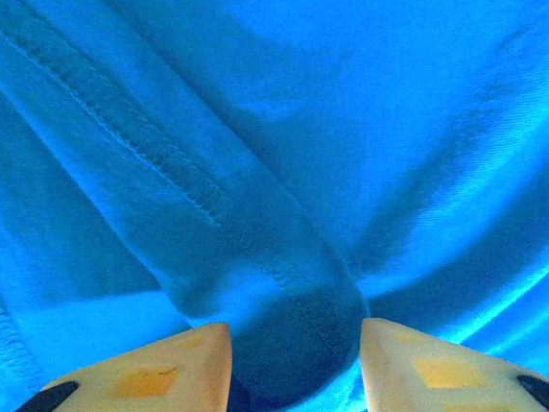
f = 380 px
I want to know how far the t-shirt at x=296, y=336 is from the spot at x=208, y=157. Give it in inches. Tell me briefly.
Around 2.2 inches, point to point.

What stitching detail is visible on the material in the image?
A line of stitching runs along a folded band of the material.

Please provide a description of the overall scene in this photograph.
A close view shows blue fabric filling most of the frame, with soft folds and a stitched, hem-like band running diagonally across it. At the bottom edge, two pale gripper fingers with dark tips and yellow-orange patches are positioned on either side of a fold of the cloth.

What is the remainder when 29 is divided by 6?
The remainder is 5.

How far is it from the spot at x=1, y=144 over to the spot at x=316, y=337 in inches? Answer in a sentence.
I'd say 3.7 inches.

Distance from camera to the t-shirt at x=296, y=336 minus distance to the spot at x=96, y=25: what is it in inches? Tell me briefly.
by 1.0 inches

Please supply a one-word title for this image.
Fabric

